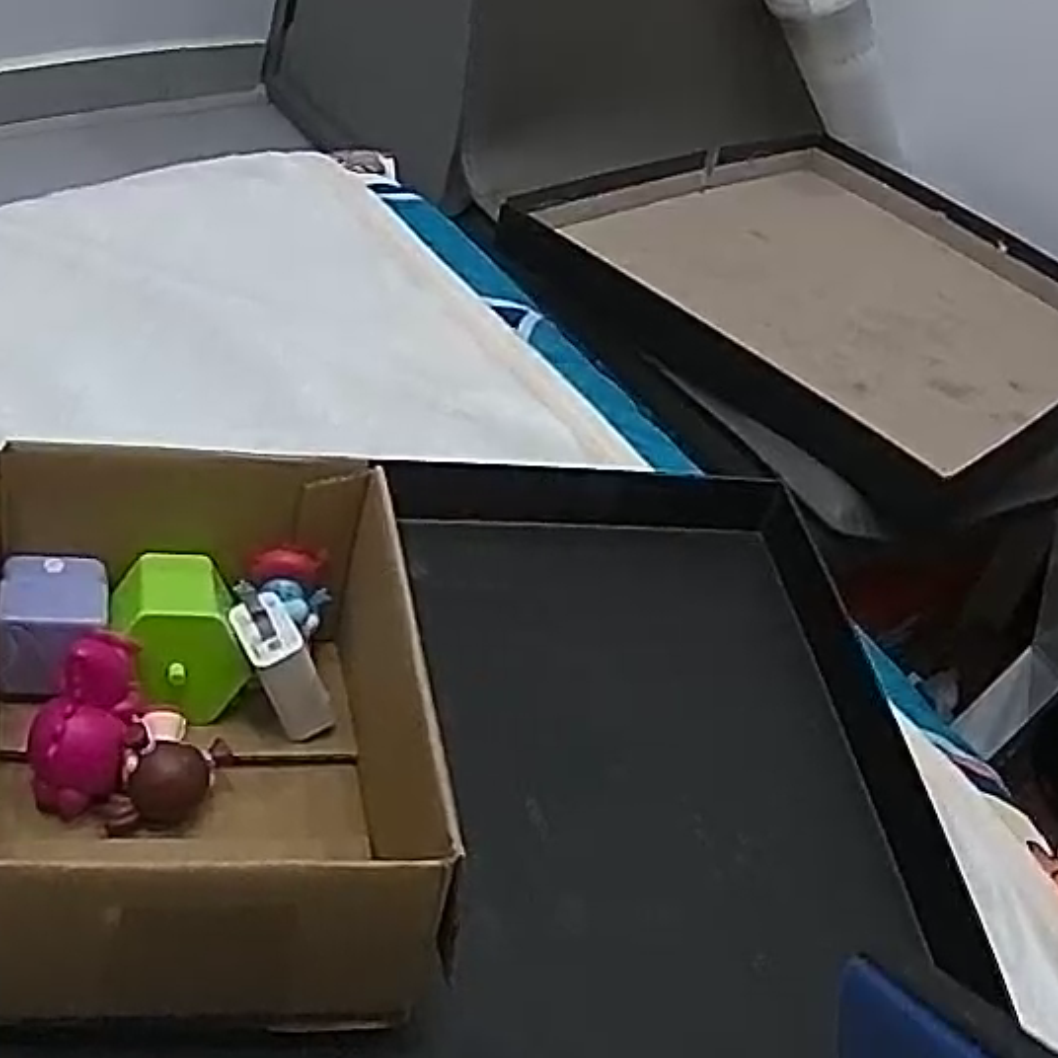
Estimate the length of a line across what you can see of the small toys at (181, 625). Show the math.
Real size ~ 6.6 cm
Edges: (149, 553), (220, 711)
Apparent size = sqrt((220 - 149)**2 + (711 - 553)**2) = 173 px
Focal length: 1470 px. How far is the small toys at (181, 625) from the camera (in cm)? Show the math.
Depth = focal length * real size / apparent size = 1470 * 6.6 / 173 = 56.1 cm
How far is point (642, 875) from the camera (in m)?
0.561
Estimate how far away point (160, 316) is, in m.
0.755
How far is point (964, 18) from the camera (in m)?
1.052
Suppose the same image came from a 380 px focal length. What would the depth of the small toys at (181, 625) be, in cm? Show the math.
Depth = focal length * real size / apparent size = 380 * 6.6 / 173 = 14.5 cm
